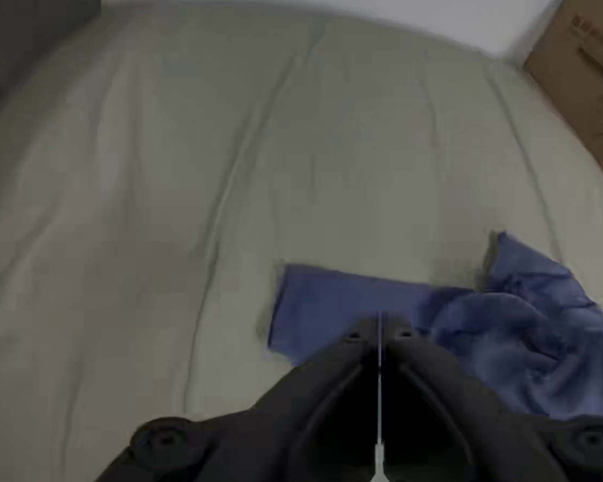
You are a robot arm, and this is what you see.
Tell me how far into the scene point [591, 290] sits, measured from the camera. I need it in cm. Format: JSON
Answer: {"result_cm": 34.8}
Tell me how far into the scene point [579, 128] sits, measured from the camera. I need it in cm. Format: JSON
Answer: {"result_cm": 59.4}
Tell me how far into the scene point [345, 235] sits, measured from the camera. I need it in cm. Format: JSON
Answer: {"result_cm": 32.3}
